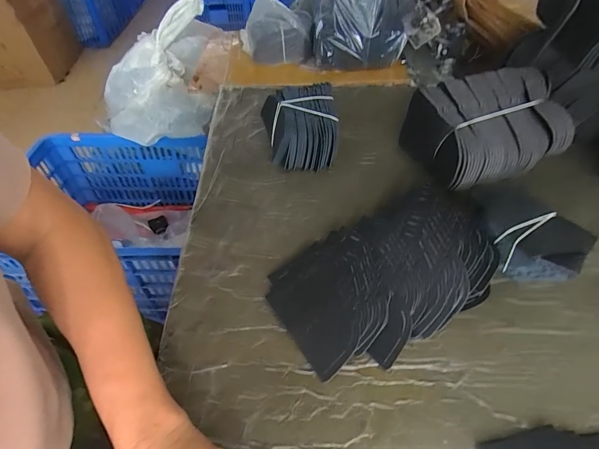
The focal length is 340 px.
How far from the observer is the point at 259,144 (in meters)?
0.57

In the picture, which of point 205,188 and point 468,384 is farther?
point 205,188

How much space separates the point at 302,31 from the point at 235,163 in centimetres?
38.4

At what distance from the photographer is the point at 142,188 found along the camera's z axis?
1.05 metres

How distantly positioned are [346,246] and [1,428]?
0.33 m

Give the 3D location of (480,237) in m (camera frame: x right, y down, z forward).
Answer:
(0.221, 0.015, 0.429)

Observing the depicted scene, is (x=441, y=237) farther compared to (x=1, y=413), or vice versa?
(x=441, y=237)

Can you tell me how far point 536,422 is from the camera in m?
0.33

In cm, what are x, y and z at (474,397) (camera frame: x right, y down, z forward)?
(17.0, 16.8, 34.1)

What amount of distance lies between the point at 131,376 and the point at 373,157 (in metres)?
0.47

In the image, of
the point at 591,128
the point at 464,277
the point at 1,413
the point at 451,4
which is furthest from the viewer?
the point at 451,4

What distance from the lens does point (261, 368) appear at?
0.34m

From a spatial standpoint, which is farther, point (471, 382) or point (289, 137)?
point (289, 137)

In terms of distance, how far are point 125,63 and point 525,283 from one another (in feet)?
3.39

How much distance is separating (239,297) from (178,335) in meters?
0.07

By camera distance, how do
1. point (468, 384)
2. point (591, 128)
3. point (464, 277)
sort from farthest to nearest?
point (591, 128) → point (464, 277) → point (468, 384)

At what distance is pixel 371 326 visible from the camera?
0.36 m

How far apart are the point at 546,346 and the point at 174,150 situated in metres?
0.94

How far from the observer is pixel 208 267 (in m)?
0.42

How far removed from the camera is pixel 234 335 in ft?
1.19

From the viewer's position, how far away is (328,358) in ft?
1.14

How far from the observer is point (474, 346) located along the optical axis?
1.225 feet

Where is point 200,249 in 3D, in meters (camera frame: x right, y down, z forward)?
(-0.126, 0.032, 0.431)
